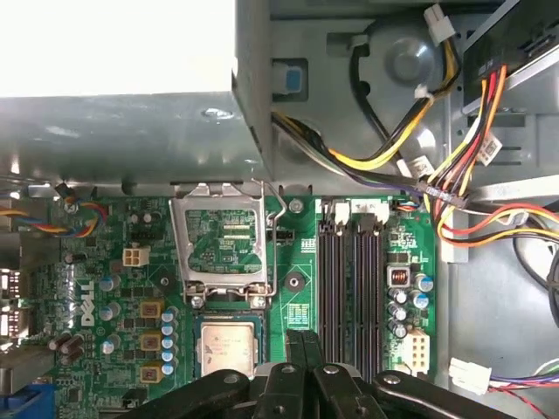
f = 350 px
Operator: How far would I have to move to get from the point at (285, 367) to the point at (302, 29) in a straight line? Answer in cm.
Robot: The point at (285, 367) and the point at (302, 29) sit about 18.9 cm from each other.
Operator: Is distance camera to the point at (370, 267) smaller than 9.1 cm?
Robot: No.
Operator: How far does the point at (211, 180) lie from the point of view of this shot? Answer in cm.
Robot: From where the picture was taken, the point at (211, 180) is about 19.9 cm away.
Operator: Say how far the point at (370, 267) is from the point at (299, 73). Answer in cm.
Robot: The direct distance between the point at (370, 267) and the point at (299, 73) works out to 12.1 cm.
